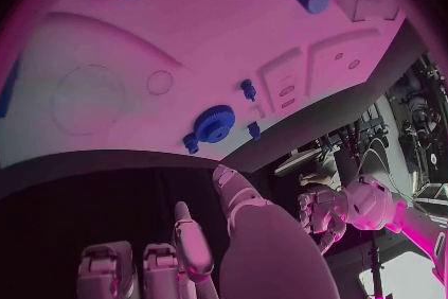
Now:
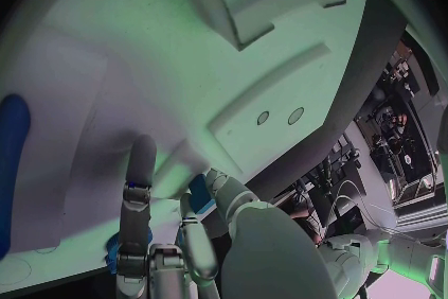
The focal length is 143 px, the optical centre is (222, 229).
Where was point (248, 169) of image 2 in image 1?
[312, 94]
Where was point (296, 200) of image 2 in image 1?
[319, 160]
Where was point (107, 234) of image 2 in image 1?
[209, 104]
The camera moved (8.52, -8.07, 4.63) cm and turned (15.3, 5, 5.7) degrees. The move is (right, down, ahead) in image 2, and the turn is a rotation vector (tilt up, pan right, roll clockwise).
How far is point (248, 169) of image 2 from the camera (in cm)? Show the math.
Same point in image 1: (312, 94)
Lens distortion: too large to triangulate
Depth ≈ 18.8 cm
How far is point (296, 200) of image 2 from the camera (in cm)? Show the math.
Same point in image 1: (319, 160)
Lens distortion: too large to triangulate
Depth ≈ 160.4 cm
